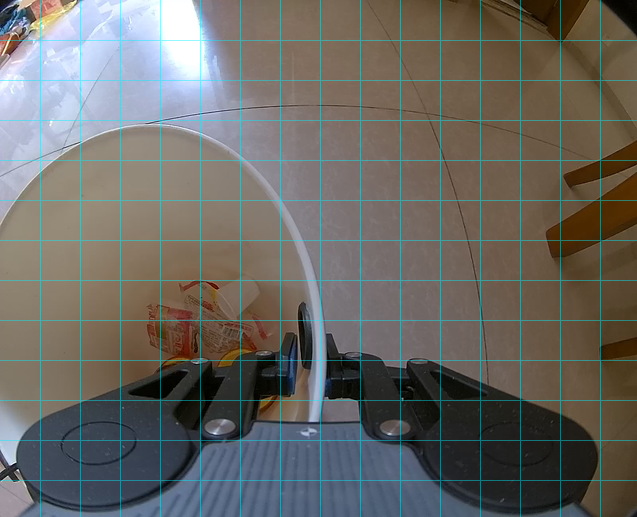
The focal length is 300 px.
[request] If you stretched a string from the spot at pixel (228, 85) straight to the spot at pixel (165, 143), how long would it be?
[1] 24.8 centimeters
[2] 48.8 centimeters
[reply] 2
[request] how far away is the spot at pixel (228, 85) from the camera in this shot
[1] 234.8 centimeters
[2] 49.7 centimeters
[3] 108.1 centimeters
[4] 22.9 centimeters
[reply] 2
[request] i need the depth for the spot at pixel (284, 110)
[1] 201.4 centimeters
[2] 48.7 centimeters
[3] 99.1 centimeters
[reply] 2
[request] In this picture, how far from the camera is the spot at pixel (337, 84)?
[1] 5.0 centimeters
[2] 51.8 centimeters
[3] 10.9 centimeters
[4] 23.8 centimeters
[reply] 2
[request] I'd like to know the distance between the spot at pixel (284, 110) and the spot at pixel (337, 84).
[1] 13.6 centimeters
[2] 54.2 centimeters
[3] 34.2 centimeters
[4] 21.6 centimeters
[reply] 1
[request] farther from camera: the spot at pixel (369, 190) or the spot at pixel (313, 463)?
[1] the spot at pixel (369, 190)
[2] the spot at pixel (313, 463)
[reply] 1
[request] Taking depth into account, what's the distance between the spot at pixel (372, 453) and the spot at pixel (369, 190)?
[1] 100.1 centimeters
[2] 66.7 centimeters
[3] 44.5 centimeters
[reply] 3
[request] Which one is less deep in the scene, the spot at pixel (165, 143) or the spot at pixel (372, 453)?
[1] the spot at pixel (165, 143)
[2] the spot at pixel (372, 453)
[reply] 2
